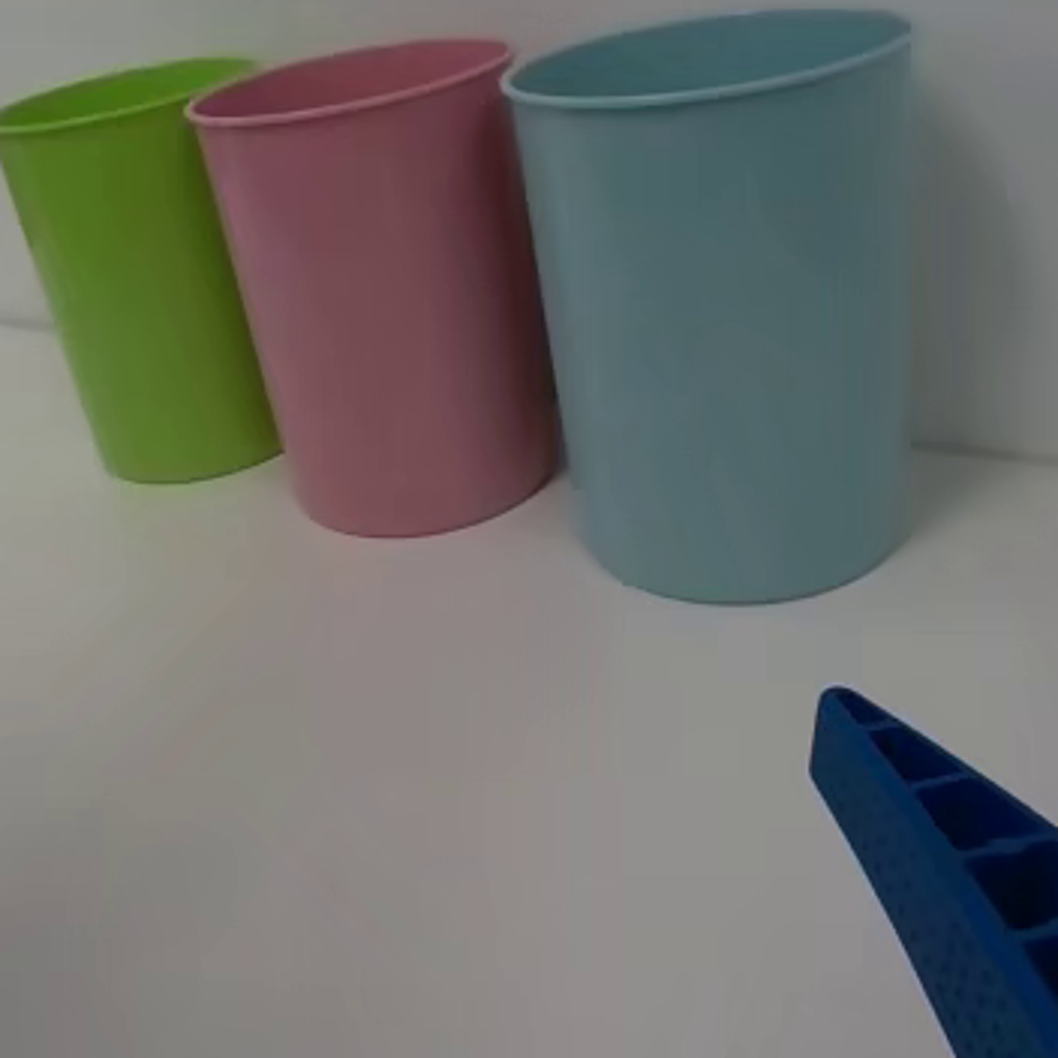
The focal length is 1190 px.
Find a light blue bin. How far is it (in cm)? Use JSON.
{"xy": [728, 305], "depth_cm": 44.5}
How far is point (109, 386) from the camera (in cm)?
69.2
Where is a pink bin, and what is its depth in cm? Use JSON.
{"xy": [398, 290], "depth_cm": 54.7}
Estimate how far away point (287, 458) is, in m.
0.65
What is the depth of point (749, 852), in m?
0.39
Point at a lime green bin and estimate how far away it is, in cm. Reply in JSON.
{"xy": [142, 275], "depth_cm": 65.1}
